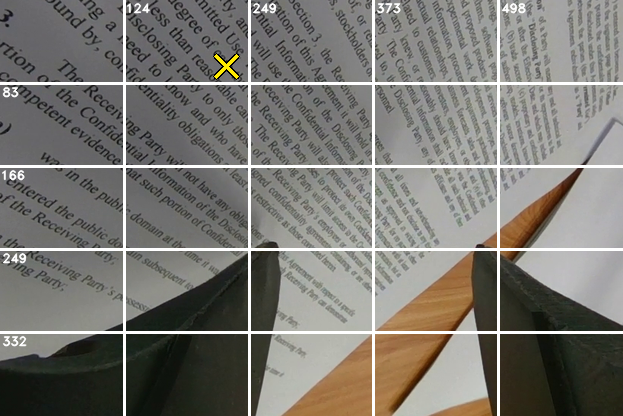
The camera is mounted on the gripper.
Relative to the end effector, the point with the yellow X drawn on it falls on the left.
